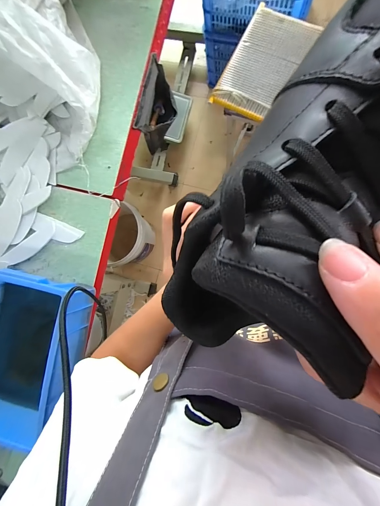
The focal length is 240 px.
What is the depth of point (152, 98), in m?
0.630
